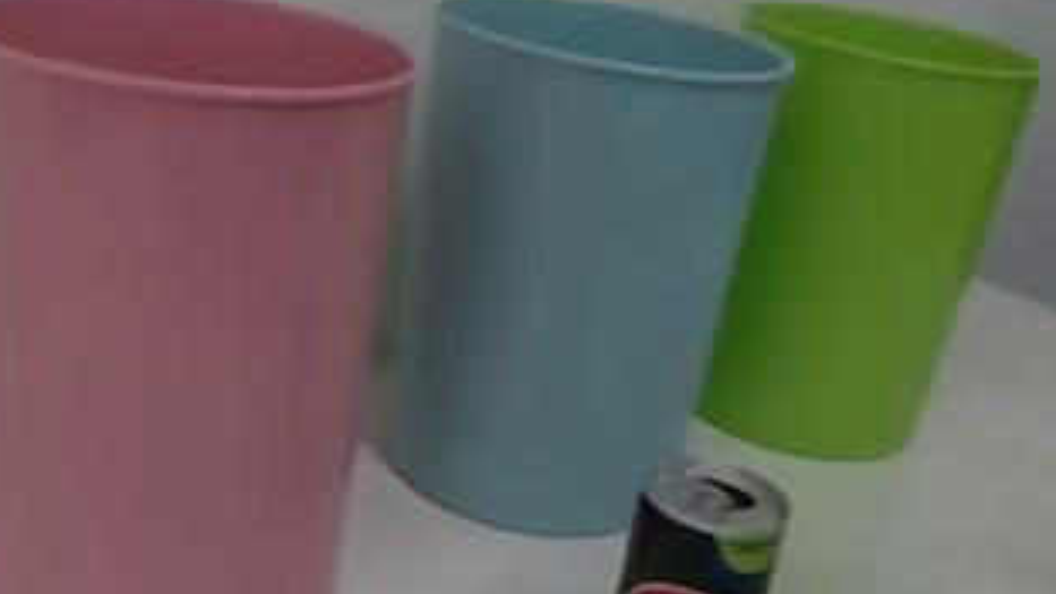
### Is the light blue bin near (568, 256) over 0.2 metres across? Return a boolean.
false

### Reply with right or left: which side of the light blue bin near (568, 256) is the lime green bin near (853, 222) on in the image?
right

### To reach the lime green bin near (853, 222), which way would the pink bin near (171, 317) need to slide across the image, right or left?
right

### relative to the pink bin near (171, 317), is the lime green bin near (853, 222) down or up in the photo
up

